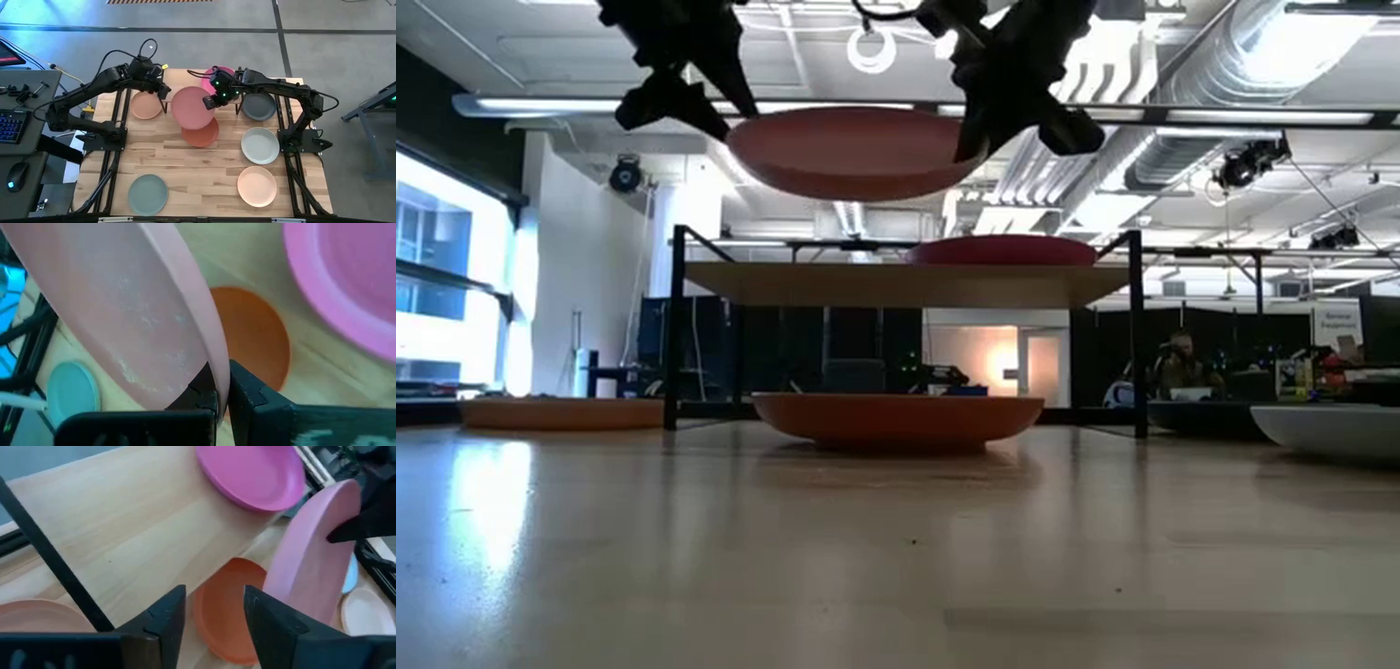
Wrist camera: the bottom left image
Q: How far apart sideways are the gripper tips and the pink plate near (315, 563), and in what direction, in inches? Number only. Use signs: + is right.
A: 5.2
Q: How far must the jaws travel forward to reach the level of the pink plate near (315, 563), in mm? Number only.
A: 132
